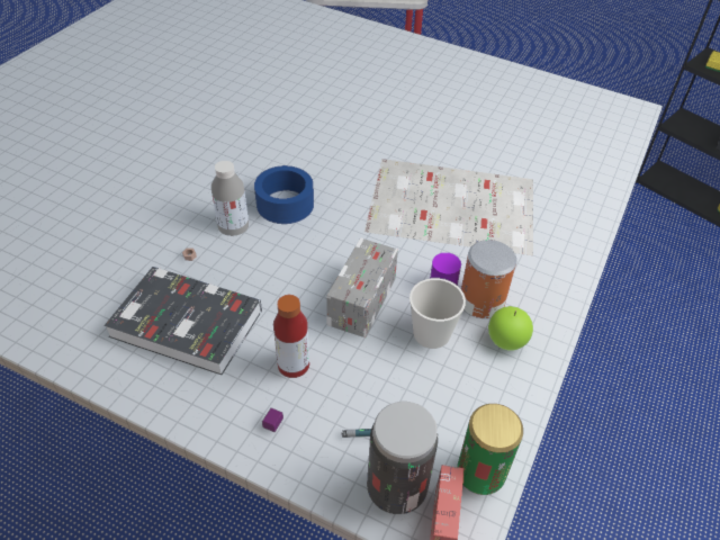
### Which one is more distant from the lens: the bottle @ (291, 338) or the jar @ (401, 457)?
Farther: the bottle

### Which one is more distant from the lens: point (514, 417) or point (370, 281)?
Farther: point (370, 281)

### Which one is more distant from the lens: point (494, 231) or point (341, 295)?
Farther: point (494, 231)

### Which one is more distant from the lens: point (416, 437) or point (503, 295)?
Farther: point (503, 295)

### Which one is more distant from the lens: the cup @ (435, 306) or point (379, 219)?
Farther: point (379, 219)

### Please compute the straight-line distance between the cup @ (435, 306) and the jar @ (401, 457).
~0.341 m

